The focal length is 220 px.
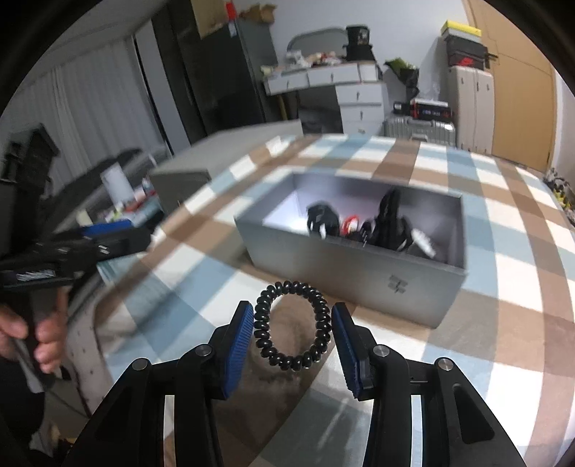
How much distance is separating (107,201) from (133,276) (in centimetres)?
128.3

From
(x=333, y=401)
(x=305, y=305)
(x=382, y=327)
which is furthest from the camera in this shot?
(x=305, y=305)

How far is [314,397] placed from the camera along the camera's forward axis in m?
0.117

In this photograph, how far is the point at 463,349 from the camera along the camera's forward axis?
0.108 m

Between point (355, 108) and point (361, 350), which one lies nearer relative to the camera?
point (361, 350)

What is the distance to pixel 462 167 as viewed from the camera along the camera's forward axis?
31.5 centimetres

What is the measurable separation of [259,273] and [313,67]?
5.748 feet

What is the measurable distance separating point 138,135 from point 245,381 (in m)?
3.502

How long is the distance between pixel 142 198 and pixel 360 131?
1.517 meters

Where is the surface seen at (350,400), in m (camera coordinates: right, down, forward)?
(0.040, 0.107, 0.110)

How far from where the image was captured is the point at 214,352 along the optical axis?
2.77 inches

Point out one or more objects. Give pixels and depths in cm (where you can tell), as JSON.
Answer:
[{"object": "box", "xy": [352, 277], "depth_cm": 14.9}, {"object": "coil tie", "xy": [292, 325]}, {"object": "worktop", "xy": [504, 287]}]

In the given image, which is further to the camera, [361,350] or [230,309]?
[230,309]

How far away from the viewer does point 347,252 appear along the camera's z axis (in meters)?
0.138

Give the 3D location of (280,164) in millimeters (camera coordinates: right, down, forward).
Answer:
(-15, -147, 461)

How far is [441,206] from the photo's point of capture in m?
0.166

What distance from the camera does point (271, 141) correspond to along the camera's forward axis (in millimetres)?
533

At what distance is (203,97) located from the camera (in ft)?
6.479
